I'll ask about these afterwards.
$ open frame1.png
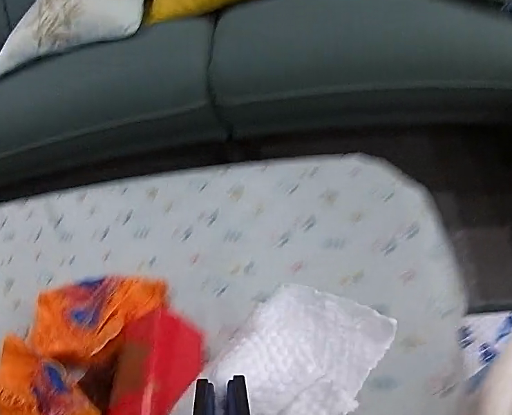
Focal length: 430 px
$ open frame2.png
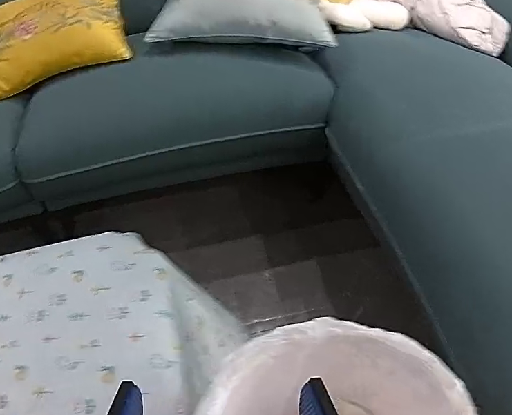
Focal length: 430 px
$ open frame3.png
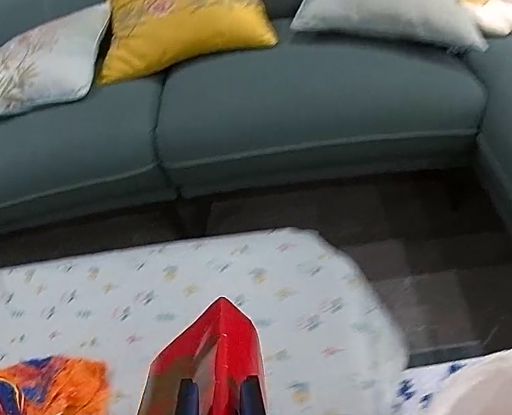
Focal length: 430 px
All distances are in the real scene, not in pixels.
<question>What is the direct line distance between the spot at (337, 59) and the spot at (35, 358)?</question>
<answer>0.798 meters</answer>
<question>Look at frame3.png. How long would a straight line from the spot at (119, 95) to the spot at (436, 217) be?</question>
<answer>0.843 meters</answer>
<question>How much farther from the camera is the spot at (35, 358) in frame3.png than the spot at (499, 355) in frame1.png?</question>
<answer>0.136 meters</answer>
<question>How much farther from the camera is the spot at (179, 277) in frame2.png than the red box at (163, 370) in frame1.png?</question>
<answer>0.209 meters</answer>
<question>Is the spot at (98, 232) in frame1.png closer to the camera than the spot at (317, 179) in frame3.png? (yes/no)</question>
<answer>yes</answer>
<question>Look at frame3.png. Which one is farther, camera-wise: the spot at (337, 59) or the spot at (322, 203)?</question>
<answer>the spot at (322, 203)</answer>
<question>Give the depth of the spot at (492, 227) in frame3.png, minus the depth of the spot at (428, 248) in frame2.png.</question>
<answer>0.413 meters</answer>
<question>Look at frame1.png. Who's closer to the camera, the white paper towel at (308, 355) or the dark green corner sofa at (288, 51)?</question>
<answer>the white paper towel</answer>
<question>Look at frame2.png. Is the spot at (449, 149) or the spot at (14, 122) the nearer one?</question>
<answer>the spot at (449, 149)</answer>
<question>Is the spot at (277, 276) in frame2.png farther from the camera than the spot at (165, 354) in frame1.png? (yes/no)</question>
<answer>yes</answer>
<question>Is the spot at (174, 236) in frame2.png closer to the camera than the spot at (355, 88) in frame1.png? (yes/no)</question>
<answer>no</answer>
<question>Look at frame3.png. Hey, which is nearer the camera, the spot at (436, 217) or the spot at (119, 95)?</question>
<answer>the spot at (119, 95)</answer>
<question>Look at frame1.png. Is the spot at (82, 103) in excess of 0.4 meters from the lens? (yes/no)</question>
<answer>yes</answer>
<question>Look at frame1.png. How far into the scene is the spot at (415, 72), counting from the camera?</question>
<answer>0.774 meters</answer>
